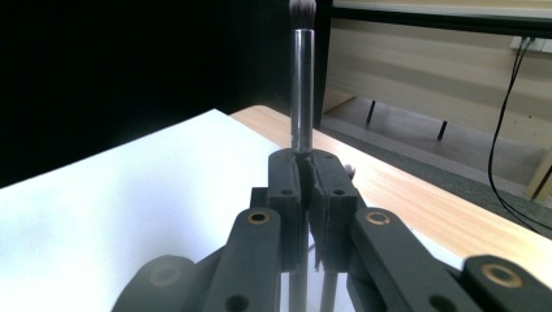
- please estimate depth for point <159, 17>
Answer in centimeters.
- 68.8 cm
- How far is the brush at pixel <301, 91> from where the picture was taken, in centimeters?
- 8.0 cm
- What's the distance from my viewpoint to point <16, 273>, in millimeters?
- 266 mm
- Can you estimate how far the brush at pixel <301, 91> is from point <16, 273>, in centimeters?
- 33.9 cm
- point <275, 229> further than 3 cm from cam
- yep
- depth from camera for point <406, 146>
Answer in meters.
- 1.548 m
